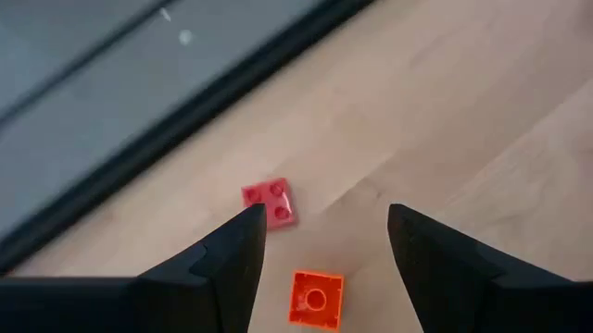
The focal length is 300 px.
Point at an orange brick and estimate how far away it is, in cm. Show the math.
Location: (315, 298)
Edges: (290, 298), (341, 303)
Apparent size = sqrt((341 - 290)^2 + (303 - 298)^2) = 51 px
Physical size ≈ 3.2 cm
Depth = focal length * physical size / apparent size = 300 * 3.2 / 51 = 18.8 cm
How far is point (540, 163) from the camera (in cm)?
20.8
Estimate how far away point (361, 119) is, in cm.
23.2
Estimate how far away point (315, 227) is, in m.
0.217
